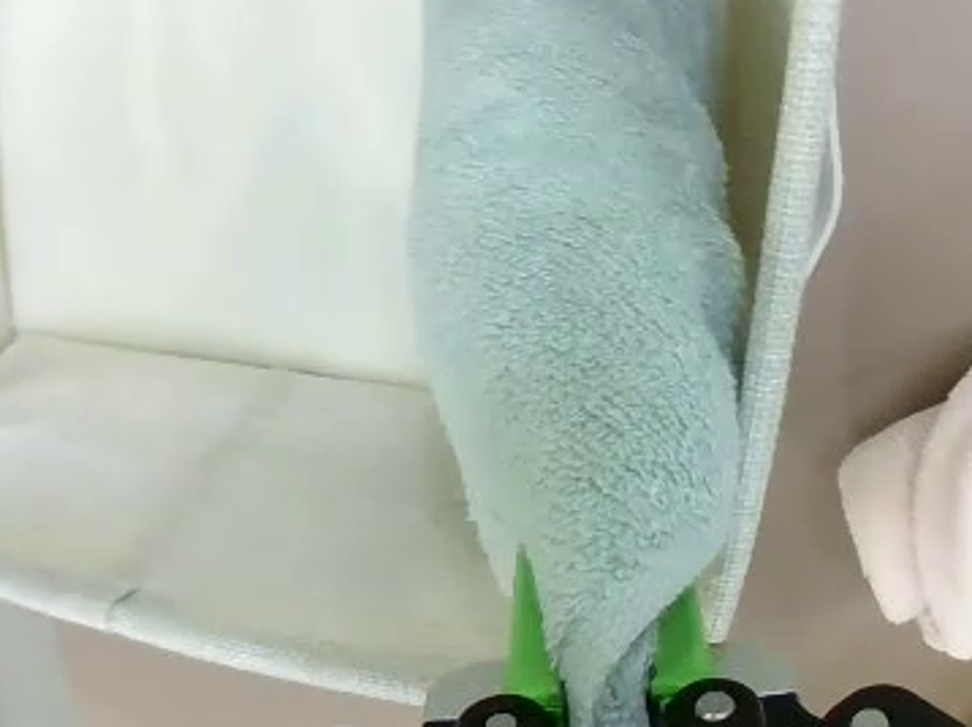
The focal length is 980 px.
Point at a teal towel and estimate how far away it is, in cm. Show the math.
Location: (574, 248)
Edge pixels: (416, 316), (742, 278)
Span in pixels = √((742 - 416)² + (316 - 278)²) = 328 px
Physical span ≈ 5.7 cm
Distance from the camera = focal length × physical span / span in pixels = 980 × 5.7 / 328 = 17.0 cm
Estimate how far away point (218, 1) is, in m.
0.301
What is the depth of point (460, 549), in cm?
24.9
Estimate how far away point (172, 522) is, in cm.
25.0
